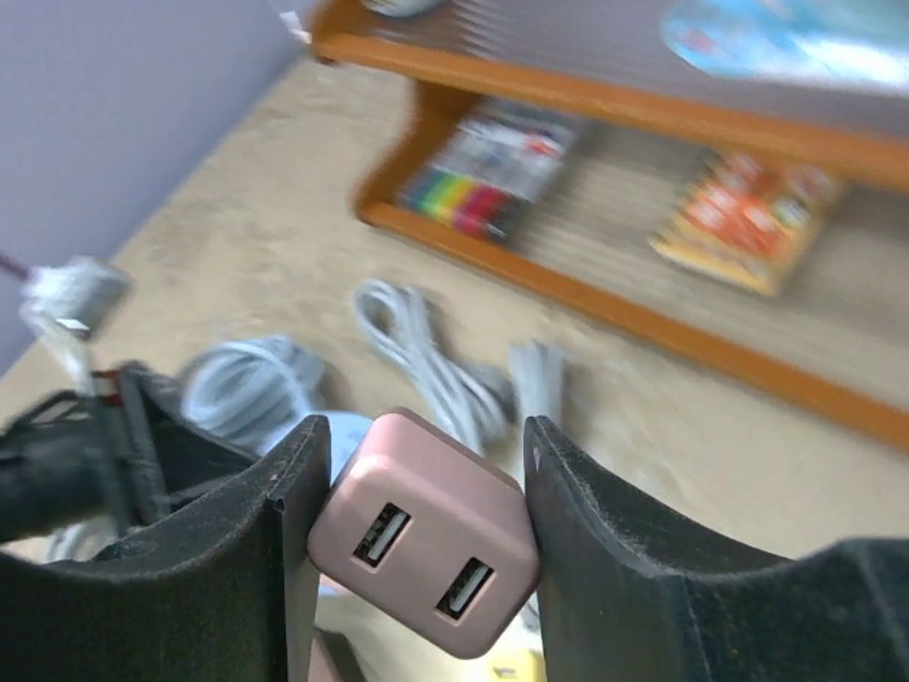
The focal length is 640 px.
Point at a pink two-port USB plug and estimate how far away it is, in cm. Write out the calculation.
Pixel: (424, 536)
Endpoints: (336, 479), (531, 593)
Apparent span = √((531 - 336)² + (593 - 479)²) = 226 px
Actual span ≈ 4.0 cm
Depth = focal length · actual span / apparent span = 640 · 4.0 / 226 = 11.3 cm
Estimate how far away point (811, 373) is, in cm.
37.6
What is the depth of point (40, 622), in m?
0.044
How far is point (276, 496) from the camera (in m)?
0.096
